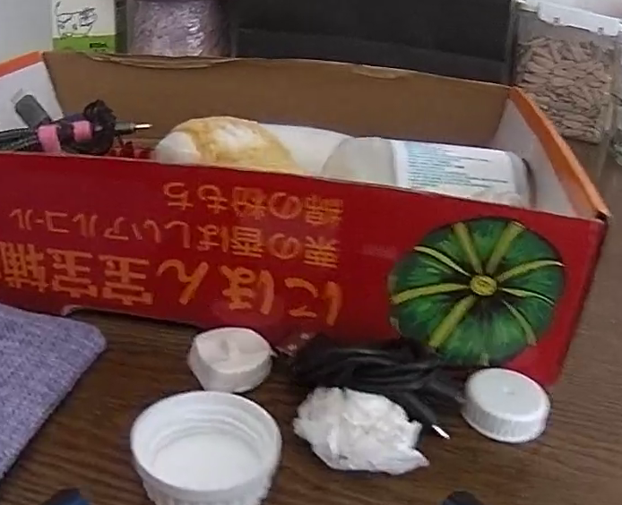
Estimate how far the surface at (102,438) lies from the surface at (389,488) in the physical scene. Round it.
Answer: Around 9 centimeters.
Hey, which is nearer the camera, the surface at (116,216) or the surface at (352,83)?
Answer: The surface at (116,216).
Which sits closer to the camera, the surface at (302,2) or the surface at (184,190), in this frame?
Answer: Looks like the surface at (184,190).
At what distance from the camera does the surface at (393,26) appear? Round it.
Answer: Depth: 59 centimeters.
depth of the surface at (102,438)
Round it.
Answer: The surface at (102,438) sits about 19 centimeters away.
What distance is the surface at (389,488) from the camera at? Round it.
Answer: 19 centimeters or so.
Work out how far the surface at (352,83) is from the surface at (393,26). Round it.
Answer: About 21 centimeters, straight-line.
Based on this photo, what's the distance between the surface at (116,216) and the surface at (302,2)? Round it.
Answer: Straight line: 44 centimeters.
